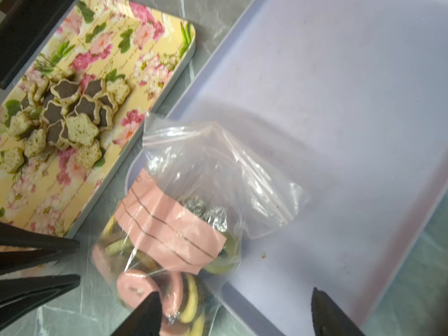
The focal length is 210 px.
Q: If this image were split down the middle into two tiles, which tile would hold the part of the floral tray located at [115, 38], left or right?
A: Left
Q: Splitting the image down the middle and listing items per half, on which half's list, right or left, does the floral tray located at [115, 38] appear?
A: Left
